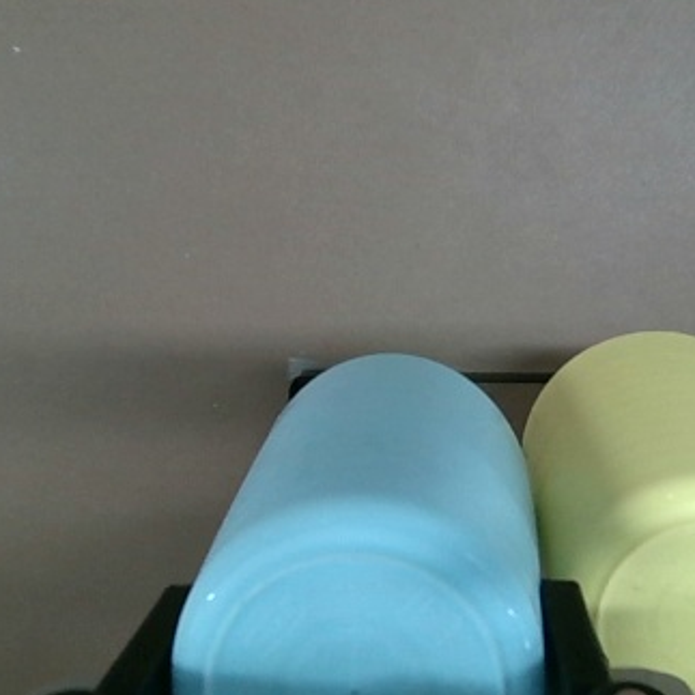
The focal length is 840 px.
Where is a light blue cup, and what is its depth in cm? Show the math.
Location: (360, 655)
Opposite edges: (196, 583), (536, 583)
Size in pixels = 536 - 196 = 340 px
Physical size: about 5.4 cm
Depth = focal length * physical size / size in pixels = 840 * 5.4 / 340 = 13.3 cm
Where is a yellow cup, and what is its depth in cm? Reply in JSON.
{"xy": [681, 504], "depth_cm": 15.4}
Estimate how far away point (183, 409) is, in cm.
32.4
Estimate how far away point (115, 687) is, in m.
0.122
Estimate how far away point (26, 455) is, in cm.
32.8
